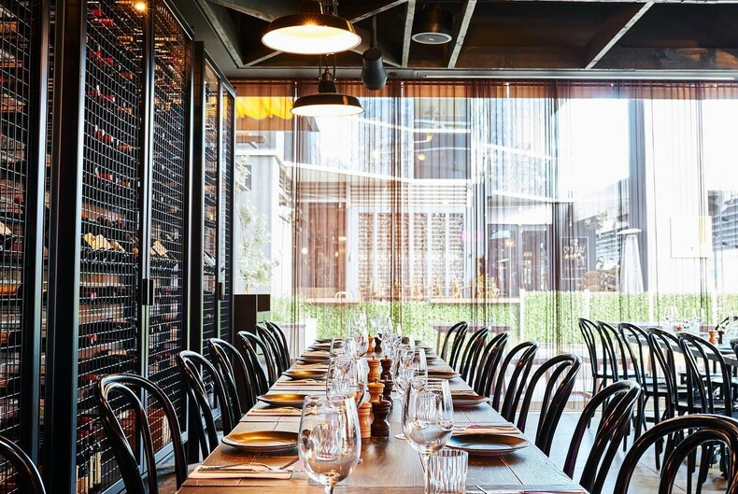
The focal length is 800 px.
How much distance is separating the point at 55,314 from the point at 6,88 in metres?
1.00

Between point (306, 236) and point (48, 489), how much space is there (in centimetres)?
451

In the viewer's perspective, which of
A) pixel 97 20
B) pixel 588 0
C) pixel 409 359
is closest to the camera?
pixel 409 359

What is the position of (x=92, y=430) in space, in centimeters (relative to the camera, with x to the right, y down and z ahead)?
(-133, 89, 385)

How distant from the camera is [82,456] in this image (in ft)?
12.3

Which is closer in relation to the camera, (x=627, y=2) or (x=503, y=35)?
(x=627, y=2)

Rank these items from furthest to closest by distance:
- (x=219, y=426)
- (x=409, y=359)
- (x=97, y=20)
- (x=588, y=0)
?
(x=219, y=426) → (x=588, y=0) → (x=97, y=20) → (x=409, y=359)

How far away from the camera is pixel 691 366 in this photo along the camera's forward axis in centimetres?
476

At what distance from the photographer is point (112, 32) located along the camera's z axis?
13.5 feet

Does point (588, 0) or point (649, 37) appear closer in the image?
point (588, 0)

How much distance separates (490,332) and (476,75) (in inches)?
98.5

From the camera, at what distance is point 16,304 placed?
120 inches

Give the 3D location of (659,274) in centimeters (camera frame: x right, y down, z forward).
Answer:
(286, 27, 782)

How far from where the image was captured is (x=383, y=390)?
2.77 metres

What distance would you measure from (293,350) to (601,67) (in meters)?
3.92

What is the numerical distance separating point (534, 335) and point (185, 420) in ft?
11.9

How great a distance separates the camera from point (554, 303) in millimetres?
7782

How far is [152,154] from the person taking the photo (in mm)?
4714

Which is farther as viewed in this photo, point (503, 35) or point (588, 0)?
point (503, 35)

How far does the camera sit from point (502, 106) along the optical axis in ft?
25.8

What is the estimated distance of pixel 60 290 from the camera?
349 cm

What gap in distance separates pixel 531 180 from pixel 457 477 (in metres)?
6.43

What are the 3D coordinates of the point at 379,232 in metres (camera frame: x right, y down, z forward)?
(0.11, -0.15, 7.76)
